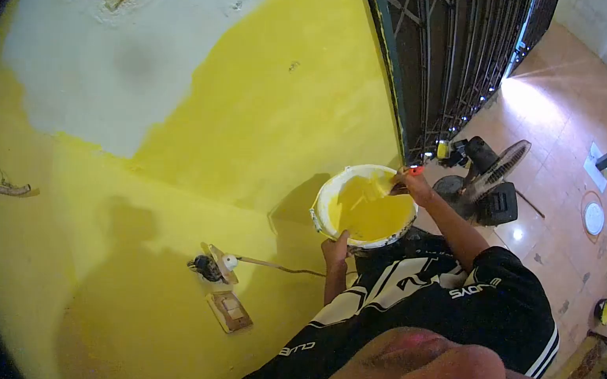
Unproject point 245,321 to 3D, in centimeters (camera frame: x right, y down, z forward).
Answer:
(-11.5, 24.5, 39.5)

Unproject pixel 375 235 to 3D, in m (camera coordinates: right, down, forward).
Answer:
(0.249, 0.165, 0.815)

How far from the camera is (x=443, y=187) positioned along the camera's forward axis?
5.084ft

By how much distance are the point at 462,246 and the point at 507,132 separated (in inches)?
71.73

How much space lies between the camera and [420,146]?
138.6 cm

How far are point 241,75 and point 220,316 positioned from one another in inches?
17.53

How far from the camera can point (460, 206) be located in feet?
4.843

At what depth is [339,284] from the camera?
0.534 m

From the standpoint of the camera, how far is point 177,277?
0.360 meters

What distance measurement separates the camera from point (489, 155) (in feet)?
2.440

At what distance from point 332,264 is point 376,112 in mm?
562

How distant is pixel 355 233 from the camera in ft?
2.692

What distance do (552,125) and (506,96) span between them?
1.816 feet

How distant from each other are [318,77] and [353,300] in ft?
1.588

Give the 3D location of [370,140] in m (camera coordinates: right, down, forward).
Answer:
(0.272, -0.202, 0.955)

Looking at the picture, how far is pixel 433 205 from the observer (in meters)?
0.519

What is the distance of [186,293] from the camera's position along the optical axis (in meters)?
0.354
